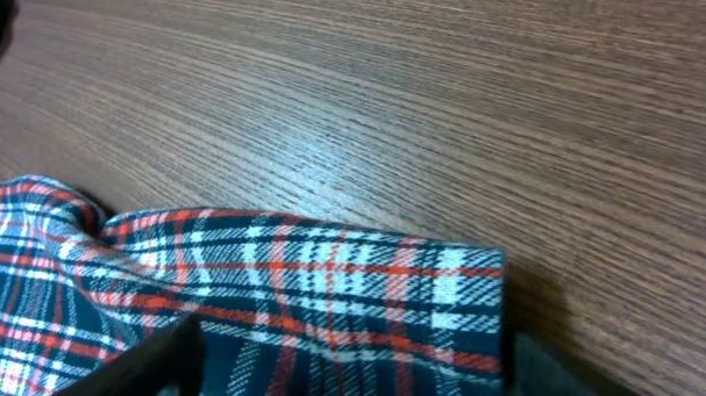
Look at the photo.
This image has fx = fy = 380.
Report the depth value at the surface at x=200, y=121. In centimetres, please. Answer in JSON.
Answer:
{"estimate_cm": 17.3}
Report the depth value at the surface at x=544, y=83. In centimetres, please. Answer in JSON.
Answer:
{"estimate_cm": 11.0}
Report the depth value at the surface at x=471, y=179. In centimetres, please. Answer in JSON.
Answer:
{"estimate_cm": 11.3}
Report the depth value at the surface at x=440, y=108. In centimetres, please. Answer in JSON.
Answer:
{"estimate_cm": 12.3}
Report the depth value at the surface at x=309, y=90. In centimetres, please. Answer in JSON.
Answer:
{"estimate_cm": 14.9}
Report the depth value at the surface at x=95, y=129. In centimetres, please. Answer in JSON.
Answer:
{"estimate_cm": 21.2}
